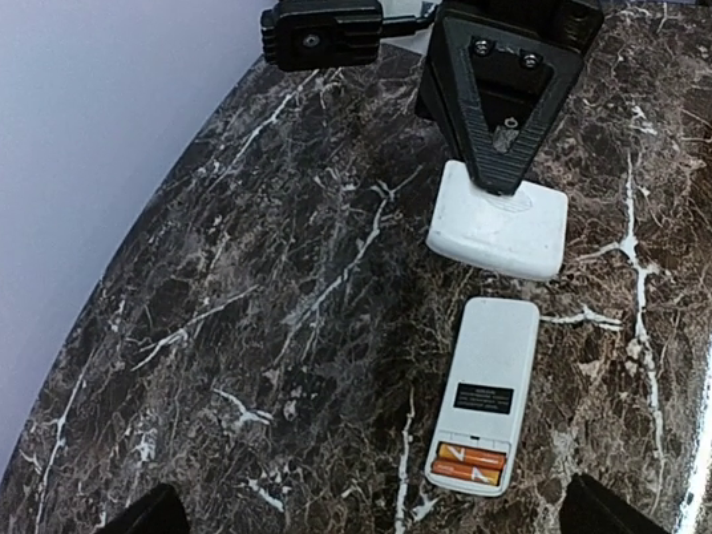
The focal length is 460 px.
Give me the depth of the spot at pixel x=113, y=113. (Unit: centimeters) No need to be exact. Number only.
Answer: 56
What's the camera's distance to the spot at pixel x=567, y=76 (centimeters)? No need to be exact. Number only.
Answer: 16
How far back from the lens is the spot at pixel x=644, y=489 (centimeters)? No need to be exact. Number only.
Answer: 22
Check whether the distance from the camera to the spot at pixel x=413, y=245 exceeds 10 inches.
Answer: yes
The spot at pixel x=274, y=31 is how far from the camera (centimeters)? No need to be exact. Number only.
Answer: 18
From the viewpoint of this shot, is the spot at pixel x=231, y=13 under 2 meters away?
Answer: yes
